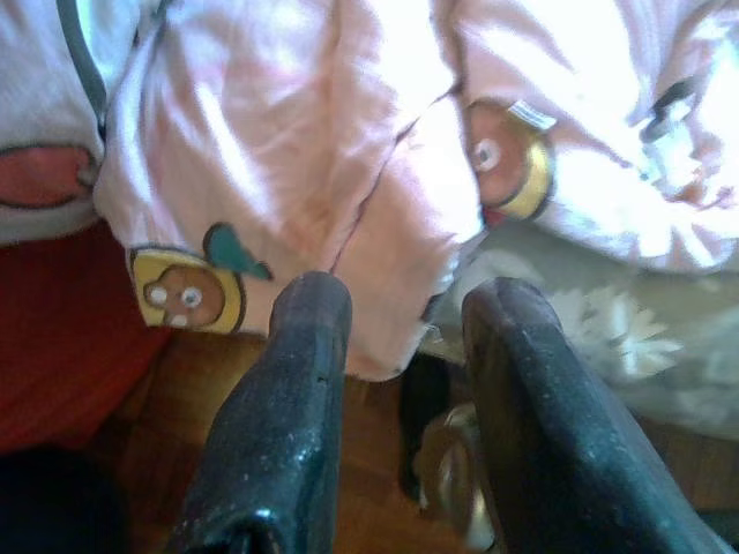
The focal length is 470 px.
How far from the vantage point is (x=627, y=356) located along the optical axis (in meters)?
0.327

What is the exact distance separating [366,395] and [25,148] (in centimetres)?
52.9

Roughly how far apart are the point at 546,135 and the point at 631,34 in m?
0.097

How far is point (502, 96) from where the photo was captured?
0.750 feet

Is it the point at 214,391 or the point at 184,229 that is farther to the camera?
the point at 214,391

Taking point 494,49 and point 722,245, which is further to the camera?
point 722,245

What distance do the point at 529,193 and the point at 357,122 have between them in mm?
93

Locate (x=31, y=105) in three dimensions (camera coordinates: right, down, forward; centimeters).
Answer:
(-19.4, -10.0, 26.4)

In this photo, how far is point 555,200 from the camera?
22.7 centimetres

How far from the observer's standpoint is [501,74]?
0.233 m

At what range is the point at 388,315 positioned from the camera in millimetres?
252

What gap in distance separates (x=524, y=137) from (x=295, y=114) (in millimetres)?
134

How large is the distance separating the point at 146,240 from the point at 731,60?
1.208ft

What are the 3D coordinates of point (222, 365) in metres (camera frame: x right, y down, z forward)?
(-0.226, 0.131, 0.710)

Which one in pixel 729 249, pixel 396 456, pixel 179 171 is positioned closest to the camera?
pixel 729 249

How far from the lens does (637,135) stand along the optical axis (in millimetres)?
264

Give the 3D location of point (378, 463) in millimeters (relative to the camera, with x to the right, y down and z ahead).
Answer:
(11, 270, 682)

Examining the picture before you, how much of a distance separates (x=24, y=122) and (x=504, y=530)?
0.321 metres

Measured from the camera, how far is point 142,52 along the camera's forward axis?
0.278 m

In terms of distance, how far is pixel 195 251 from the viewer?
31.9cm

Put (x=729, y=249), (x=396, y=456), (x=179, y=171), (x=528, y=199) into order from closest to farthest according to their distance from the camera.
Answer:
1. (x=528, y=199)
2. (x=729, y=249)
3. (x=179, y=171)
4. (x=396, y=456)

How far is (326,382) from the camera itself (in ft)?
0.215

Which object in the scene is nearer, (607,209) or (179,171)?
(607,209)
